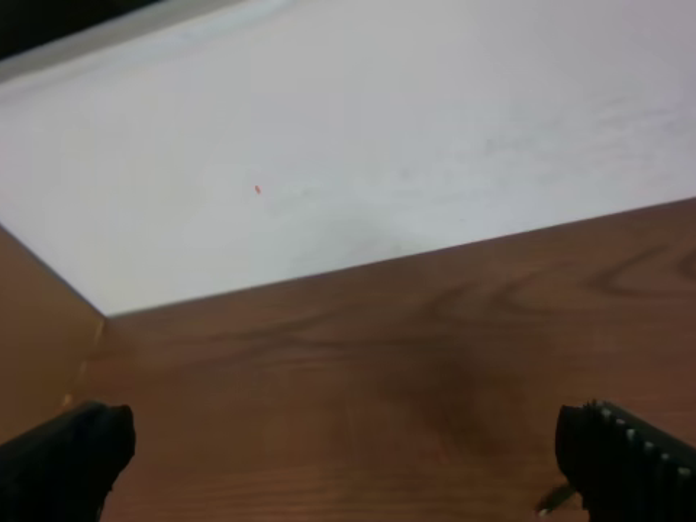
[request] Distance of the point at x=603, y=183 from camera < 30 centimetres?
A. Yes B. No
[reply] B.
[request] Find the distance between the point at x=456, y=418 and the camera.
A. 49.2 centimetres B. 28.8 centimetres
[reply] A.
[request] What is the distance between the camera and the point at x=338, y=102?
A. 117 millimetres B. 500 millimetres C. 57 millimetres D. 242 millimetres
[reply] B.
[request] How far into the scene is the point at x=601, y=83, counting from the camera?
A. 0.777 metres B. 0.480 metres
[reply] B.
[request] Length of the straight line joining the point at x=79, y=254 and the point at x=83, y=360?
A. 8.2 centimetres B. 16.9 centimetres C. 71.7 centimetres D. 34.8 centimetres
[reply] B.
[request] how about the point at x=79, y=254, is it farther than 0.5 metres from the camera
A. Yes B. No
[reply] A.
